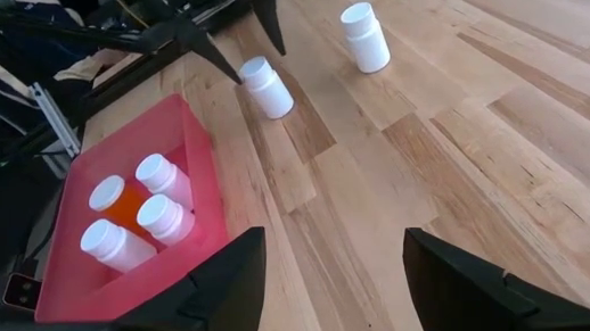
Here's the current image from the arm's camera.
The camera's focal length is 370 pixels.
the spot at pixel 238,330 camera range (inches) ... 3.0
the spot at pixel 404,160 camera range (inches) ... 13.6
the spot at pixel 57,327 camera range (inches) ... 1.4
the spot at pixel 534,158 camera range (inches) ... 11.4
the spot at pixel 538,231 camera range (inches) ... 10.1
